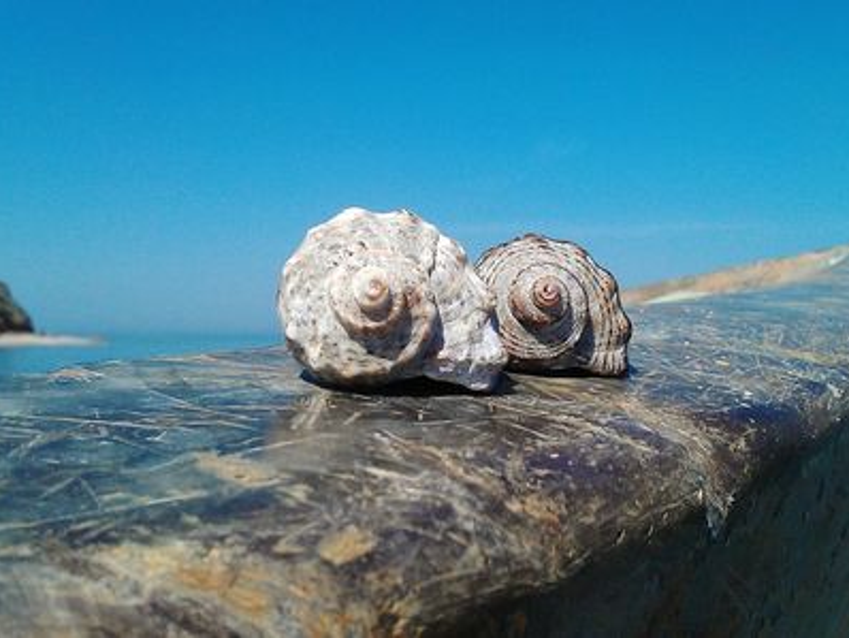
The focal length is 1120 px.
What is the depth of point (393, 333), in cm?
29.8
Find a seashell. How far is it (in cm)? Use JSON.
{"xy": [387, 304], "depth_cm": 29.0}
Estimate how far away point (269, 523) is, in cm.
20.6
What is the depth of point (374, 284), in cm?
29.0
